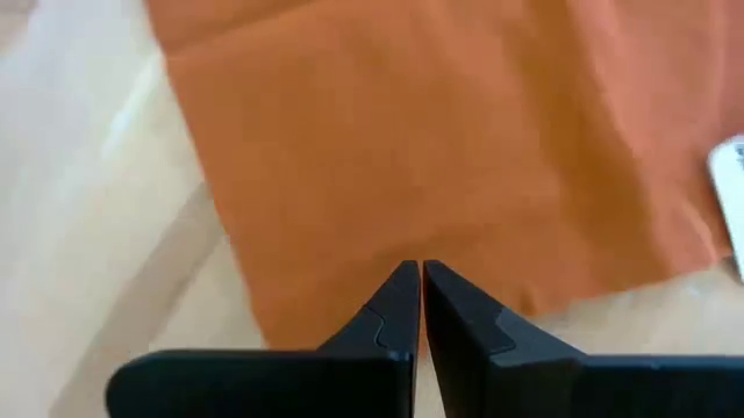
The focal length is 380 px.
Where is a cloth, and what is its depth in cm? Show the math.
Pixel: (481, 134)
Edge pixels: (206, 174), (707, 174)
Size in pixels = 707 - 206 = 501 px
Physical size: about 16.0 cm
Depth = focal length * physical size / size in pixels = 380 * 16.0 / 501 = 12.1 cm
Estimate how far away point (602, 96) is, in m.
0.117
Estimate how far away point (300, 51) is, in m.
0.117
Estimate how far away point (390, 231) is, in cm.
11.6
